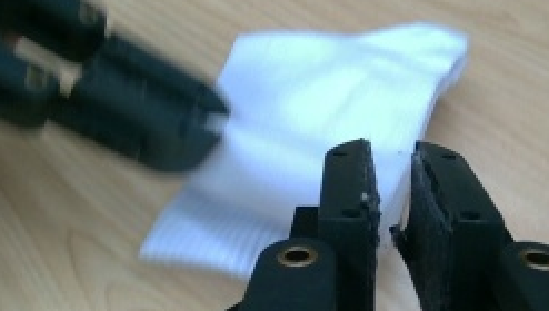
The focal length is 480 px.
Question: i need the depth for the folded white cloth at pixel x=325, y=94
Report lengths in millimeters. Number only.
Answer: 168

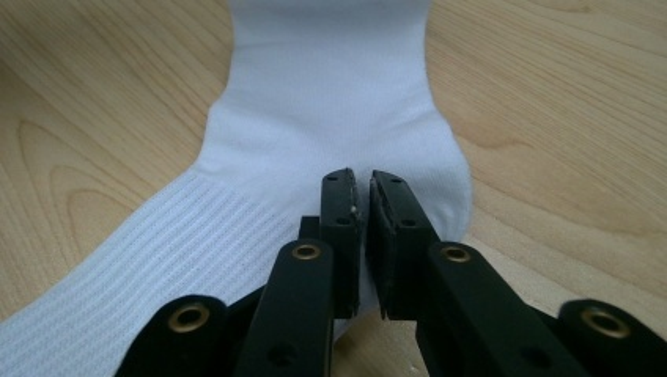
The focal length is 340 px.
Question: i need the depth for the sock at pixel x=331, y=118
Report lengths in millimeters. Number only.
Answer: 123

